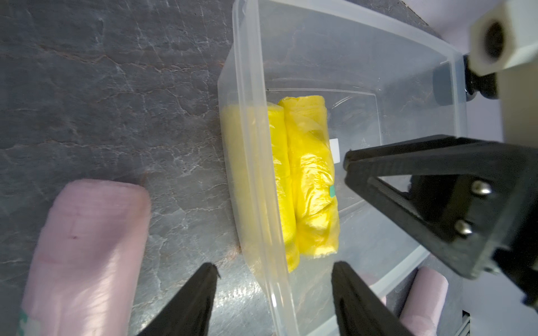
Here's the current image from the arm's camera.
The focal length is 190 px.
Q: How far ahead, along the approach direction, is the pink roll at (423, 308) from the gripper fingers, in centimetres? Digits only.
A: 12.4
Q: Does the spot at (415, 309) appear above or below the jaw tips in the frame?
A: below
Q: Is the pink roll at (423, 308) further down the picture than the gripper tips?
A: yes
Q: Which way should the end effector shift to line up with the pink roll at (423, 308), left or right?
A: right
